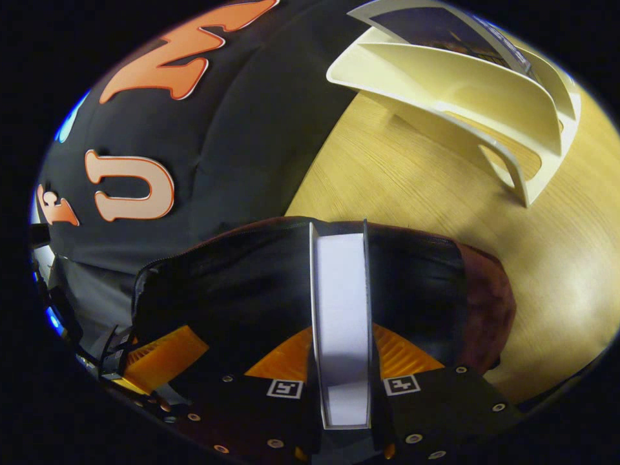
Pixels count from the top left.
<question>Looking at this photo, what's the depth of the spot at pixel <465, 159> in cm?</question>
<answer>20.6 cm.</answer>
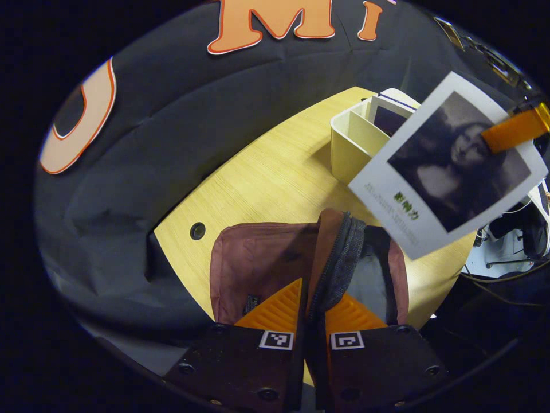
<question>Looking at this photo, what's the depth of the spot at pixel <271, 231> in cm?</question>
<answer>33.6 cm.</answer>
